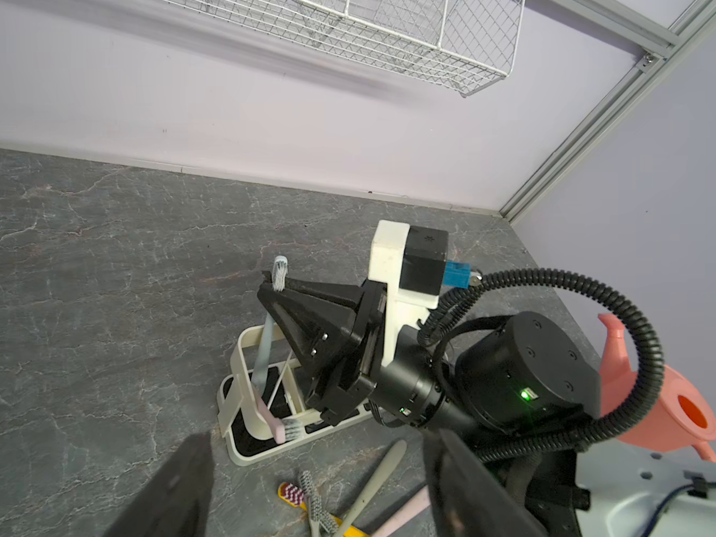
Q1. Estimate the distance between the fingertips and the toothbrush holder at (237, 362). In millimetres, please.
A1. 228 millimetres

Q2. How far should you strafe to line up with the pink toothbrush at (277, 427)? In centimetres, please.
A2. 2.7 centimetres left

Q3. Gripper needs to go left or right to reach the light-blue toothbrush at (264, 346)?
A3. Left

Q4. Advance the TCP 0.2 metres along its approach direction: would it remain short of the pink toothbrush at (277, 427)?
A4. No

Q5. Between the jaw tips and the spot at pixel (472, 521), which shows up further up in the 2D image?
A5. The jaw tips

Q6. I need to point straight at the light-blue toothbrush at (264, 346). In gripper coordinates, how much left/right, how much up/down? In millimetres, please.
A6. 41 millimetres left, 118 millimetres down

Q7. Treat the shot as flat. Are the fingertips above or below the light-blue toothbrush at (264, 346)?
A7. Below

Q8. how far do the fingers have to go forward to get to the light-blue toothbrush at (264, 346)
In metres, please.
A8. 0.175 metres

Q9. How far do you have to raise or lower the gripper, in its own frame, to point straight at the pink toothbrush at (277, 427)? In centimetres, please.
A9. 15.1 centimetres down

